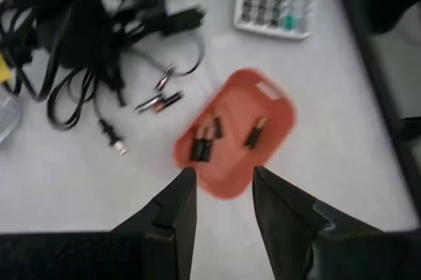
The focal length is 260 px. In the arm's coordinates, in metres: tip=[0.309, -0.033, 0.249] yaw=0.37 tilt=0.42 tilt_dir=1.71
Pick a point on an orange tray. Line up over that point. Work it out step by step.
Orange tray: at (237, 141)
Where the gripper would land: (194, 161)
Error right in the image ≈ 0.061 m
Error up in the image ≈ 0.028 m
Image right, in the arm's axes = (cos(yaw), sin(yaw)) = (cos(0.37), sin(0.37)) = (0.932, 0.362)
Image up, in the arm's axes = (-sin(yaw), cos(yaw)) = (-0.362, 0.932)
Move = error right * image right + error up * image up = 0.061 * (0.932, 0.362) + 0.028 * (-0.362, 0.932) = (0.047, 0.048) m
Target = tip + move = (0.309, -0.033) + (0.047, 0.048) = (0.356, 0.015) m
Distance to move = sqrt(0.047^2 + 0.048^2) = 0.067 m
Already lined up (within 0.02 m)? 0.067 >= 0.02, so no
